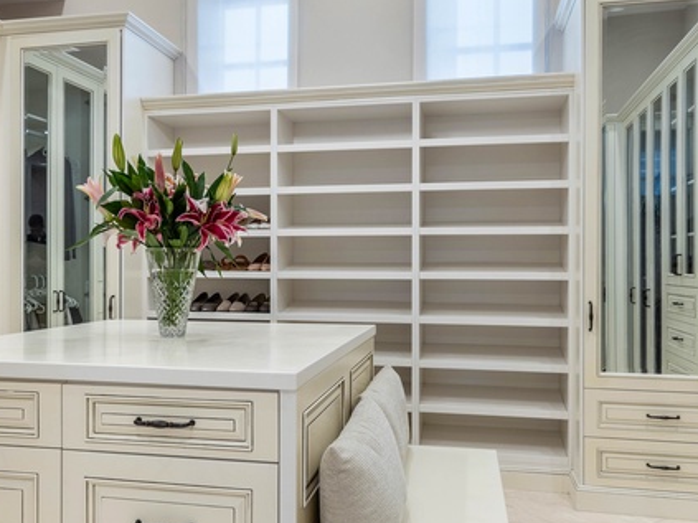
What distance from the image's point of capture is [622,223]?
3098 millimetres

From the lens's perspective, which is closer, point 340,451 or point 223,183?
point 340,451

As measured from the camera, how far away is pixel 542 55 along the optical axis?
373cm

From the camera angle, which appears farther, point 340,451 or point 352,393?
point 352,393

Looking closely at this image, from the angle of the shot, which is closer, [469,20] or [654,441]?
[654,441]

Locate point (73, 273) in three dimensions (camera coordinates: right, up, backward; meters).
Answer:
(-1.56, -0.07, -3.74)

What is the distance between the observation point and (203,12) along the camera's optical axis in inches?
161

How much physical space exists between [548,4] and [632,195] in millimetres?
1279

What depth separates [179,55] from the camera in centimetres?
412

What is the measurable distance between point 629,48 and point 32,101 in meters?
3.12

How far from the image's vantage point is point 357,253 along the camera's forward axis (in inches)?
154

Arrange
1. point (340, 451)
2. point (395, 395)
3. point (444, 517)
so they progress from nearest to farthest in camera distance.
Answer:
1. point (340, 451)
2. point (444, 517)
3. point (395, 395)

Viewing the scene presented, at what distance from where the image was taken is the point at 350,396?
1.98 meters

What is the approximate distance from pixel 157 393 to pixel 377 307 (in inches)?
98.8

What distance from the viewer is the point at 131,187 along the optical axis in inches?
73.5

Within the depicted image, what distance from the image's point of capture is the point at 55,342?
5.98 feet

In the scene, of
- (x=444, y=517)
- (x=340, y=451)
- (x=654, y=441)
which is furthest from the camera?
(x=654, y=441)

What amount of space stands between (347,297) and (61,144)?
71.9 inches

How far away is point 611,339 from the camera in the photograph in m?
3.09

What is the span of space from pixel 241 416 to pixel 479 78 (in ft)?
8.37

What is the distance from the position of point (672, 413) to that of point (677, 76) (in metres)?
1.50

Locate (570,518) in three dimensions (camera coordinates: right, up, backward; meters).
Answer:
(0.96, -1.13, -2.97)

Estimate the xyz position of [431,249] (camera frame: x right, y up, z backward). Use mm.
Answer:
(461, 64, -3841)
